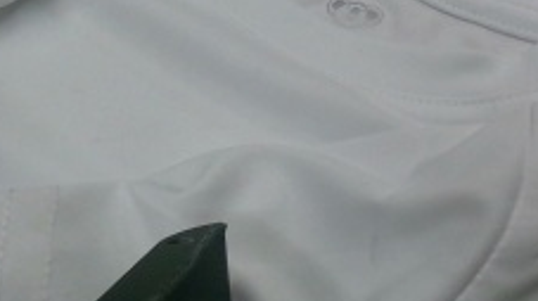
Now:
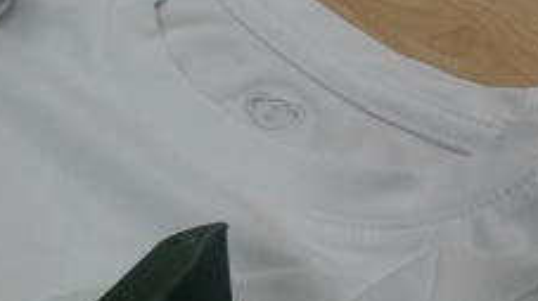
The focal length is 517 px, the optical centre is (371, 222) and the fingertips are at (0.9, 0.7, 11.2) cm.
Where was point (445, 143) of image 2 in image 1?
[515, 33]
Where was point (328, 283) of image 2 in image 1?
[422, 139]
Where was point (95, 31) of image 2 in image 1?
out of view
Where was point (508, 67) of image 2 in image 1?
out of view
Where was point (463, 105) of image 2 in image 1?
out of view
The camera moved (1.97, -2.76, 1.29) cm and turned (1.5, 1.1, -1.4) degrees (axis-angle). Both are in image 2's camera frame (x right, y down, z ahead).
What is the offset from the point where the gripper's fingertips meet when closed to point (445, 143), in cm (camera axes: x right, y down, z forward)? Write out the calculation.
Match in image 1: (515, 33)
Lens distortion: small
With the camera's turn undone = (515, 33) rotated by (-1.5, -1.1, 1.4) degrees = (507, 53)
Disparity in y = 53 - 143 = -90 px
Pixels from centre = 53 - 222 = -169 px
Depth = (focal length × move down - pixels from centre × move ahead) / disparity = (517 × (-2.76) - (-169) × 1.29) / (-90) = (-1426.92 - (-218.01)) / (-90) = -1208.91 / (-90) = 13.4 cm
Right of the camera = (x - centre x) × depth / focal length = (445 - 371) × 13.4 / 517 = 1.9 cm
Down from the camera = (y - centre y) × depth / focal length = (143 - 222) × 13.4 / 517 = -2.0 cm
Offset = (right, down, depth) - fingertips = (1.9, -2.0, 13.4) - (0.9, 0.7, 11.2) = (1.0, -2.7, 2.2) cm
If I closed now, would that point be between the fingertips? no
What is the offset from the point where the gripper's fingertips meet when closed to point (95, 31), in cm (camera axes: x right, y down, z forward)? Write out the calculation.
Match in image 1: out of view, so can't triangulate
Depth by eye ≈ 15.2 cm
Right of the camera = (x - centre x) × depth / focal length = (95 - 371) × 15.2 / 517 = -8.1 cm
Down from the camera = (y - centre y) × depth / focal length = (31 - 222) × 15.2 / 517 = -5.6 cm
Offset = (right, down, depth) - fingertips = (-8.1, -5.6, 15.2) - (0.9, 0.7, 11.2) = (-9.0, -6.3, 4.0) cm
If I closed now, would that point be between the fingertips? no
